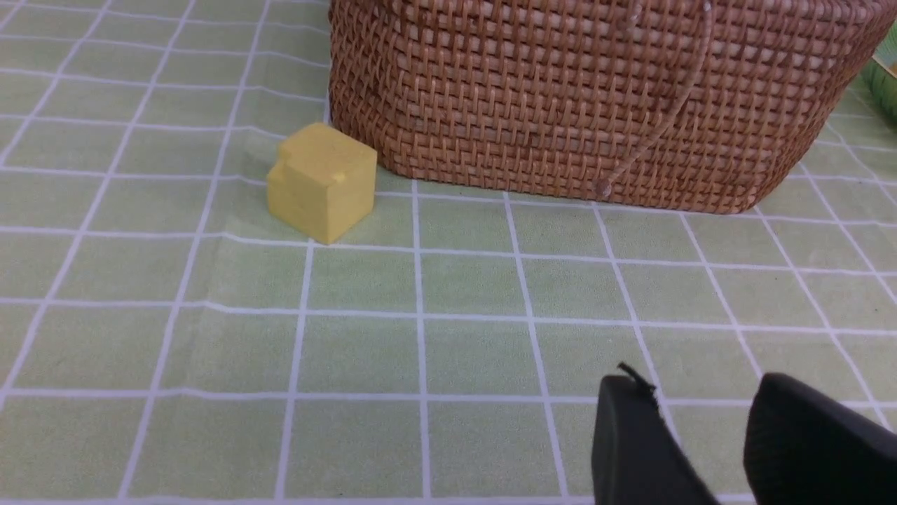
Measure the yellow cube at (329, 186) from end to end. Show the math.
Actual size ≈ 5.0 cm
Opposite edges: (277, 160), (372, 208)
Size in the image = √((372 − 277)² + (208 − 160)²) = 106 px
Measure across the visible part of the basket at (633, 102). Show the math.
Actual size ≈ 25.4 cm
Opposite edges: (331, 106), (833, 106)
Size in the image = 833 − 331 = 502 px
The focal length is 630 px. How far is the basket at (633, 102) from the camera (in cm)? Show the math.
Depth = focal length × actual size ÷ size in the image = 630 × 25.4 ÷ 502 = 31.9 cm
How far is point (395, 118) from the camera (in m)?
0.305
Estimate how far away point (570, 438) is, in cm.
23.5
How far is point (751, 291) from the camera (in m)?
0.307
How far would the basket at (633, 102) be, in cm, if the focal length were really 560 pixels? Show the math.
Depth = focal length × actual size ÷ size in the image = 560 × 25.4 ÷ 502 = 28.3 cm
